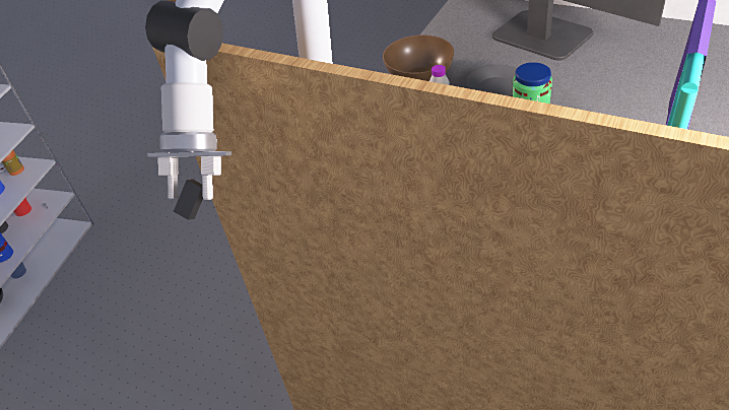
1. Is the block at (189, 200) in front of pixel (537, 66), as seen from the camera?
Yes.
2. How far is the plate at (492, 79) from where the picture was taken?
Approx. 1.58 m.
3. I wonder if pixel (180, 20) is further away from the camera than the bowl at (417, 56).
No.
